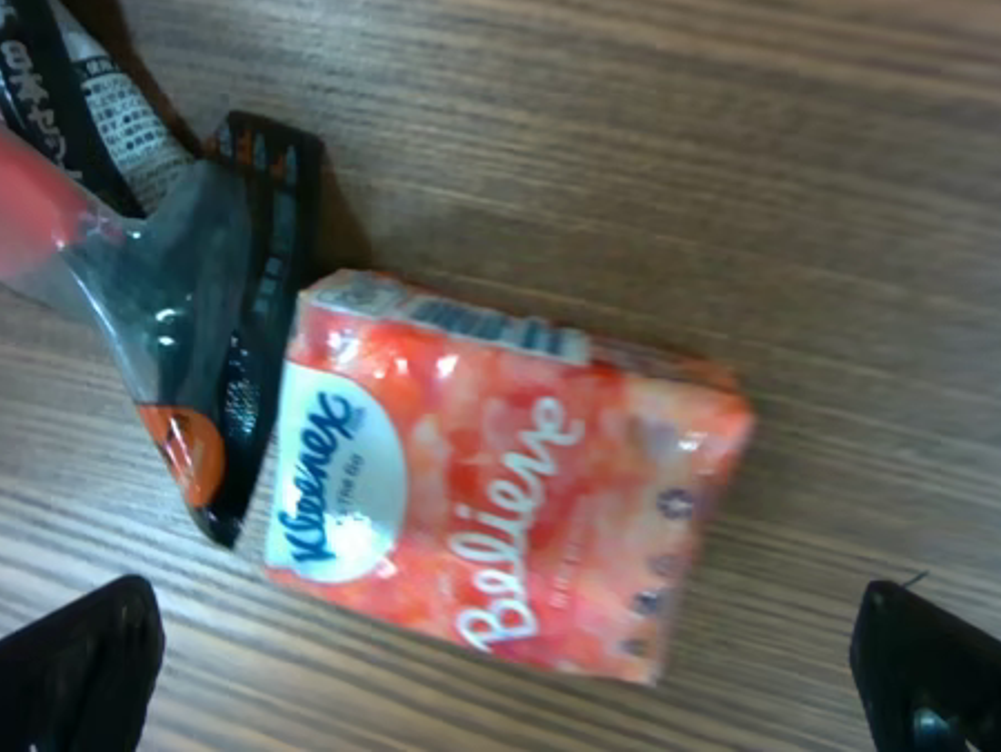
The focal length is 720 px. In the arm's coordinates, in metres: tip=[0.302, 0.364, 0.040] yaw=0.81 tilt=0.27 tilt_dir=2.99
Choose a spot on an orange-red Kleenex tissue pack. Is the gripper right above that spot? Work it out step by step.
Orange-red Kleenex tissue pack: pixel (503, 497)
Where the gripper would land: (524, 550)
Error right in the picture ≈ -0.003 m
Error up in the picture ≈ 0.009 m
Picture right, in the arm's axes = (cos(yaw), sin(yaw)) = (cos(0.81), sin(0.81)) = (0.689, 0.724)
Picture up, in the arm's axes = (-sin(yaw), cos(yaw)) = (-0.724, 0.689)
Move = error right · picture right + error up · picture up = -0.003 · (0.689, 0.724) + 0.009 · (-0.724, 0.689) = (-0.009, 0.004) m
Goal = tip + move = (0.302, 0.364) + (-0.009, 0.004) = (0.293, 0.368) m
Length of the move = √((-0.009)² + 0.004²) = 0.010 m
Lined up (within 0.02 m)? 0.010 < 0.02, so yes
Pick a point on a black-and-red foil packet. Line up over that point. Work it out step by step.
Black-and-red foil packet: pixel (50, 154)
Where the gripper would land: (524, 550)
Error right in the picture ≈ -0.083 m
Error up in the picture ≈ 0.061 m
Picture right, in the arm's axes = (cos(yaw), sin(yaw)) = (cos(0.81), sin(0.81)) = (0.689, 0.724)
Picture up, in the arm's axes = (-sin(yaw), cos(yaw)) = (-0.724, 0.689)
Move = error right · picture right + error up · picture up = -0.083 · (0.689, 0.724) + 0.061 · (-0.724, 0.689) = (-0.101, -0.018) m
Goal = tip + move = (0.302, 0.364) + (-0.101, -0.018) = (0.201, 0.346) m
Length of the move = √((-0.101)² + (-0.018)²) = 0.103 m
Lined up already (within 0.02 m)? 0.103 ≥ 0.02, so no
